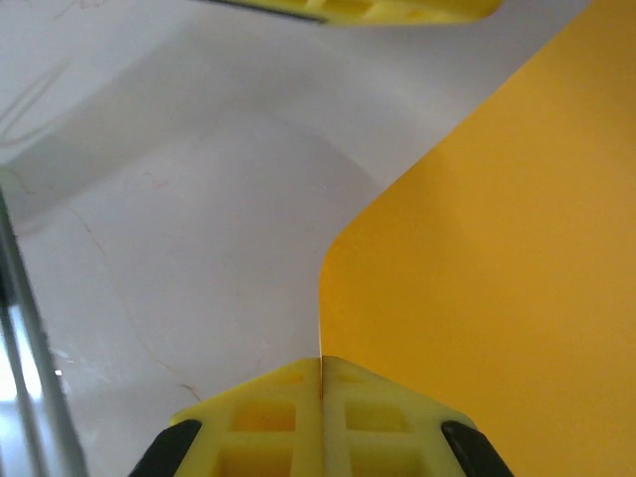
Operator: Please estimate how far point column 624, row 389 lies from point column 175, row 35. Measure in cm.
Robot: 29.0 centimetres.
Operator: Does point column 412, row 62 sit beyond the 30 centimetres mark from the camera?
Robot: No.
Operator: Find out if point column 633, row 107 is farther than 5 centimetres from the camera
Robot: Yes.
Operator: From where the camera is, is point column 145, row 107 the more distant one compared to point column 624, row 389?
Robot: Yes.
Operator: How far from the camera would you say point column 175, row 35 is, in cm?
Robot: 25.5 centimetres.
